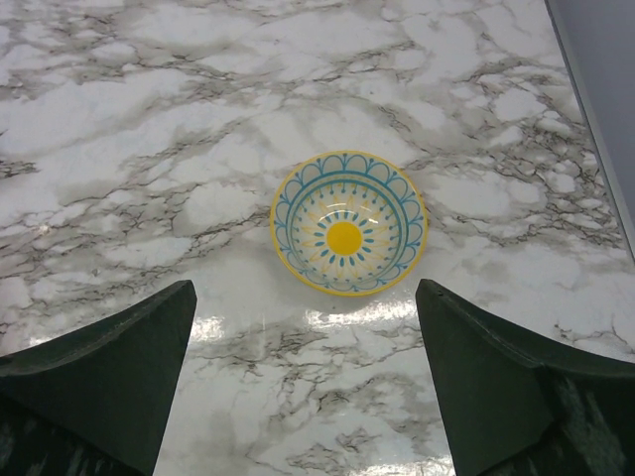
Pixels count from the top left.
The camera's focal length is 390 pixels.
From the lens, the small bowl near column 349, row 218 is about 13.9 inches away.
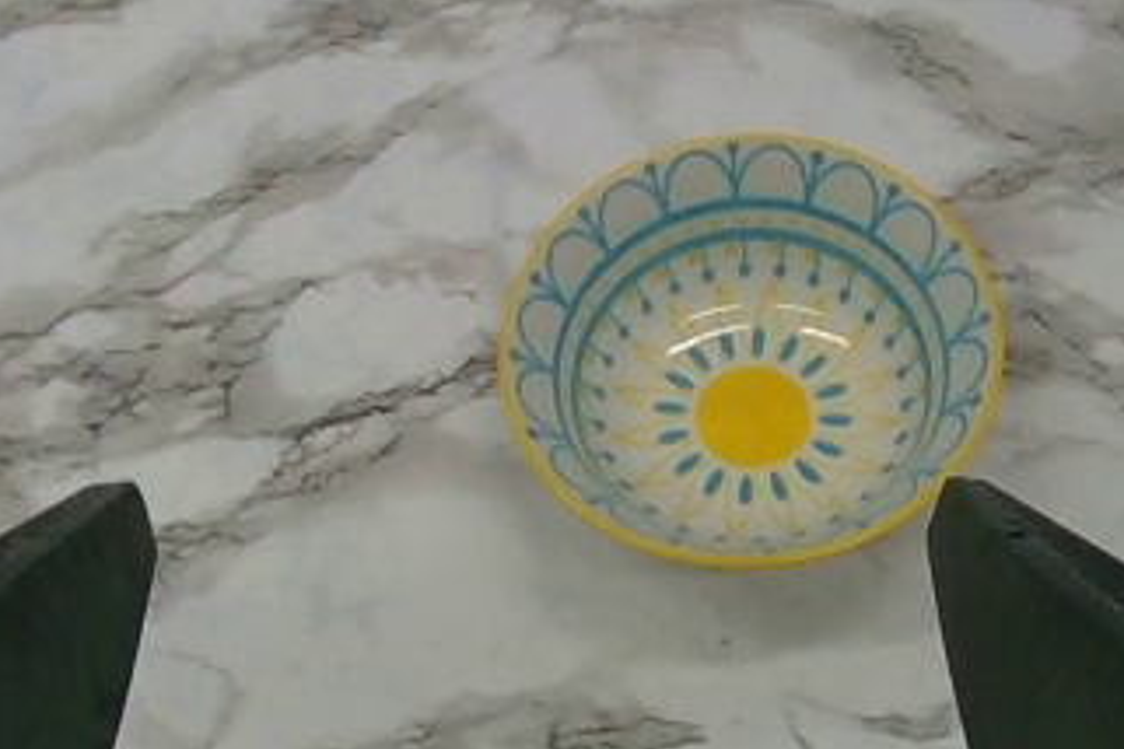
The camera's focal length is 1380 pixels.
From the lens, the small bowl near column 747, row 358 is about 15.2 inches away.
